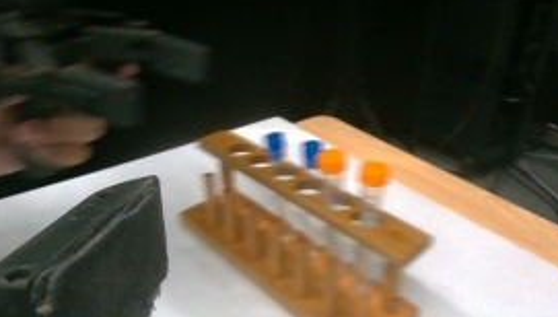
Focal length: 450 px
[request] How far is the wooden rack at (305,254) from me, looking through this camera? Answer in a sentence.
[reply] The estimated depth of the wooden rack at (305,254) from the camera is 32.7 centimeters.
[request] What distance separates point (550,227) from the camera? Answer in a sentence.
[reply] Looking through the camera, point (550,227) is about 46.9 centimeters away.
[request] Which is closest to the camera between point (301,48) and point (211,280)? Answer in a sentence.
[reply] Measured from the camera, the closer of point (301,48) and point (211,280) is point (211,280).
